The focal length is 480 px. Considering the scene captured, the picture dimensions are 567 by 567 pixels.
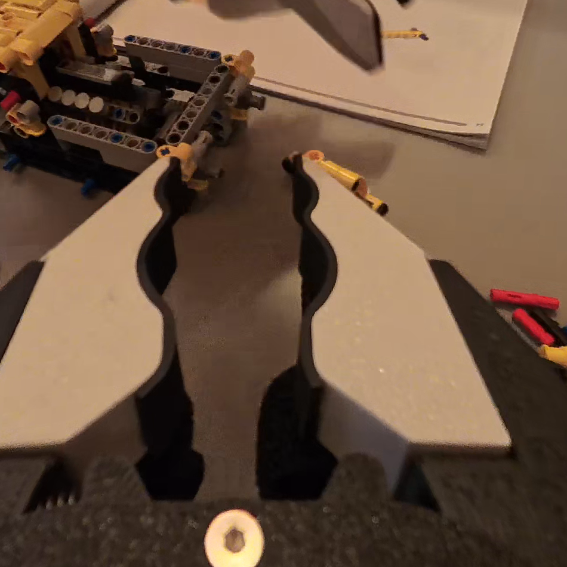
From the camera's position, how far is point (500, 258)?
212mm

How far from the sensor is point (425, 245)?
21.4cm

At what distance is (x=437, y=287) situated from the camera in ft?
0.298

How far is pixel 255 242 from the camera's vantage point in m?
0.215

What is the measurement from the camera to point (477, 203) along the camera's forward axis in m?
0.225

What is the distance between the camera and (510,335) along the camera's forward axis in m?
0.083

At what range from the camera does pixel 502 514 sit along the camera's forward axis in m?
0.063

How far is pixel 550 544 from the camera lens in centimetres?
6.1
